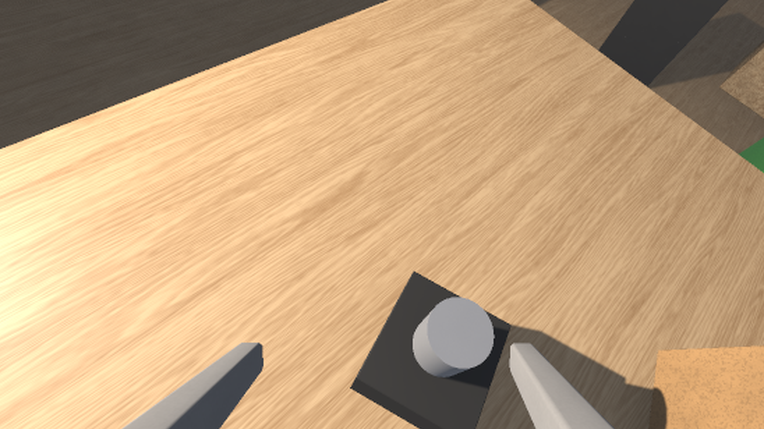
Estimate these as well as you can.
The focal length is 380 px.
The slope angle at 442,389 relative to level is 0 degrees.
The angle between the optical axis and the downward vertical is 29 degrees.
